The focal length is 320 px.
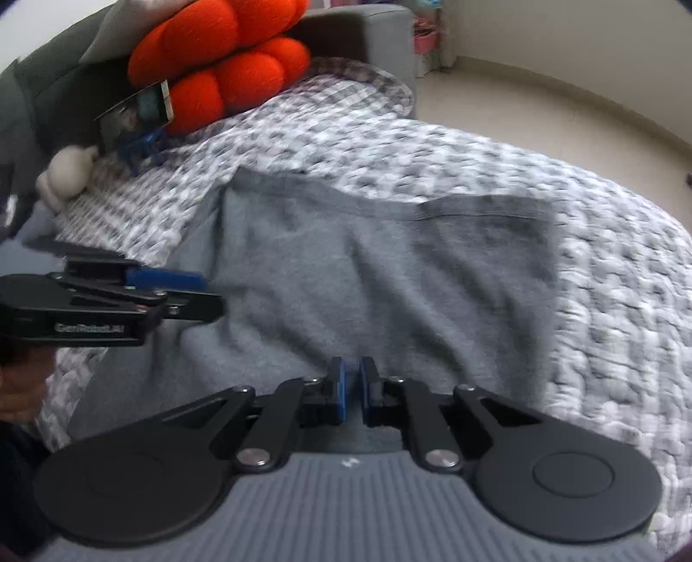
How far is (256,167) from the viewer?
31.8cm

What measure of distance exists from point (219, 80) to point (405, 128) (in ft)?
1.089

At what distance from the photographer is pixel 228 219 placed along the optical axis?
24.7 cm

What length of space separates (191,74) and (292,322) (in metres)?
0.511

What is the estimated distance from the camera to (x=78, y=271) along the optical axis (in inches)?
5.98

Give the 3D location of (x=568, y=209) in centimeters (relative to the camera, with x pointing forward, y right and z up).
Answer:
(22.4, 19.1, 6.7)

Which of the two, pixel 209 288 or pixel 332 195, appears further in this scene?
pixel 332 195

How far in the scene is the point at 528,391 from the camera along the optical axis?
135 mm

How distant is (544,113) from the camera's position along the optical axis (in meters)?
1.173

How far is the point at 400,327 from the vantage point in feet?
0.566

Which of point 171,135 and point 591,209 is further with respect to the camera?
point 171,135

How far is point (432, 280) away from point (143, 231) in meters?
0.297

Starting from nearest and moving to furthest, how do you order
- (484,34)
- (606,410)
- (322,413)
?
(322,413), (606,410), (484,34)

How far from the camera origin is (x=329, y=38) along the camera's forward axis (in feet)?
1.629

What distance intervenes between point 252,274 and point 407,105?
0.503 metres

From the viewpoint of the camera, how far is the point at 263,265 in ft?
0.693

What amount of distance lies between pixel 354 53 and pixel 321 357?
592 mm

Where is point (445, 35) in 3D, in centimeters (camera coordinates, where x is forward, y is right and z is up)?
(138.1, 57.0, 146.9)

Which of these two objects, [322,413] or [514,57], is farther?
[514,57]

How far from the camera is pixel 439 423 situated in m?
0.069

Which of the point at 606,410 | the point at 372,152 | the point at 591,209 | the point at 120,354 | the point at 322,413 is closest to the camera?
the point at 322,413

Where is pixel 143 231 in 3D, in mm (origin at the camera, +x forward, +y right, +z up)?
(293, -220, 61)

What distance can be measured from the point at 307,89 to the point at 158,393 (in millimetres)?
526
